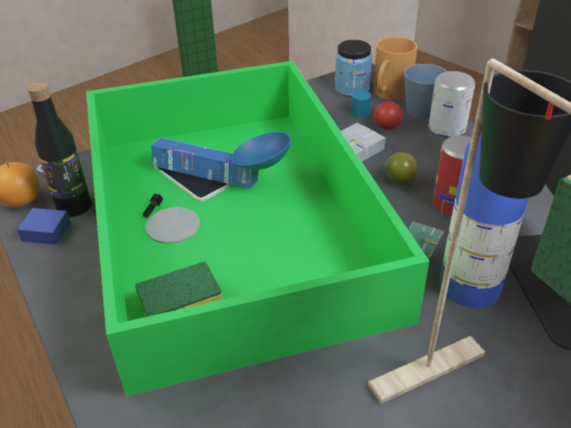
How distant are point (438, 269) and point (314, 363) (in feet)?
0.85

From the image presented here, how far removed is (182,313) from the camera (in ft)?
2.35

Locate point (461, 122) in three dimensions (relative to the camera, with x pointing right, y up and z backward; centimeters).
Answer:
(34.3, 17.8, -119.4)

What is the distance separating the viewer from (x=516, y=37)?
235.3 centimetres

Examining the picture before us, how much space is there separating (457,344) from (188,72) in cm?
252.1

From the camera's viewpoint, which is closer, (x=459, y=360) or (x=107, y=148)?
(x=459, y=360)

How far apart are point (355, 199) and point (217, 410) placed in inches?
15.48

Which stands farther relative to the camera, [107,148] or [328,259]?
[107,148]

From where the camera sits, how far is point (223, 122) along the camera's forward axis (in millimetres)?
1249

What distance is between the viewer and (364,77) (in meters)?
1.32

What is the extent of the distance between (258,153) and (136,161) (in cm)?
25.1

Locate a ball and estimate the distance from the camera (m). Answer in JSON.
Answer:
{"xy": [401, 168], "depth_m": 1.061}

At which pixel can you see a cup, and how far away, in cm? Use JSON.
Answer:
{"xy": [521, 136], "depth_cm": 49.9}

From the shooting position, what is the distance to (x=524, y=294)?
890 millimetres

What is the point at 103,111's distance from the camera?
3.806 feet

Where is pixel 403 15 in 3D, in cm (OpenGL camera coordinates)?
(47.8, 80.2, -248.2)

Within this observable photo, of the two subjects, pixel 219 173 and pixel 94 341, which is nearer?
pixel 94 341

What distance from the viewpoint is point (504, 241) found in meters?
0.79

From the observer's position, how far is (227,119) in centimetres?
124.7
